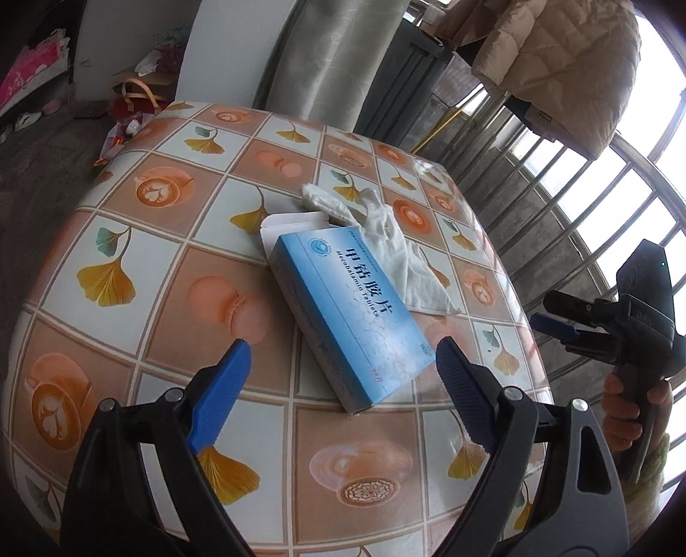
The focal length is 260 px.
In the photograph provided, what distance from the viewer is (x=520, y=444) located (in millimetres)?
47

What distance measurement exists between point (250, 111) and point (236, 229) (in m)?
0.286

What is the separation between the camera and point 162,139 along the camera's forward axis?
0.233 meters

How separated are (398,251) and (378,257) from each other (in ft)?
0.080

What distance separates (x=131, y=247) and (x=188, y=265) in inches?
2.04

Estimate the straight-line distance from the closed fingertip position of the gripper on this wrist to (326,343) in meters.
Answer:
0.036

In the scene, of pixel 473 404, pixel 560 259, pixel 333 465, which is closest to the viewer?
pixel 473 404

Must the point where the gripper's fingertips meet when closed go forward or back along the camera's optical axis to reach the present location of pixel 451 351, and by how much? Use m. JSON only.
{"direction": "back", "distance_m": 0.036}

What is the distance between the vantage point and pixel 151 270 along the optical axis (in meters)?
0.154

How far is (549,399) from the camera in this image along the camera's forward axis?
0.255m

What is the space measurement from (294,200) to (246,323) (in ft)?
0.499

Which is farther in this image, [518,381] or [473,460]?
[518,381]

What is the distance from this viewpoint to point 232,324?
6.53 inches

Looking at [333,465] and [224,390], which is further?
[333,465]

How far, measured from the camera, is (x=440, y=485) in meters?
0.148

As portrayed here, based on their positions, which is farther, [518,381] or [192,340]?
[518,381]

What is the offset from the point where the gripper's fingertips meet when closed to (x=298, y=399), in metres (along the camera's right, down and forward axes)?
(-0.030, 0.048, 0.024)

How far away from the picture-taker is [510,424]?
5.4 centimetres

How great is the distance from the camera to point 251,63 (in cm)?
60.0

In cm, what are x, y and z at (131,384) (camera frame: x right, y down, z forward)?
(-12.6, 6.6, 10.7)

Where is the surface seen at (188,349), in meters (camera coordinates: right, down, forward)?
(-0.099, 0.048, 0.141)

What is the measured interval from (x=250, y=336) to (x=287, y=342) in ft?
0.088

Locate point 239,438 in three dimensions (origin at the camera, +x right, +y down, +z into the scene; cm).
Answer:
(-6.1, 9.7, 12.3)

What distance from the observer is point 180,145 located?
24.2 centimetres

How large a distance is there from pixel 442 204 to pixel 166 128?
471 millimetres

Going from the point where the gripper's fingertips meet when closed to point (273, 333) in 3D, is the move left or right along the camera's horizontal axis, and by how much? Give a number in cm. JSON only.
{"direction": "left", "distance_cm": 4.9}

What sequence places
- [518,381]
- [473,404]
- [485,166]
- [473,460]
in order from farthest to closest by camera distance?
[485,166] → [518,381] → [473,460] → [473,404]
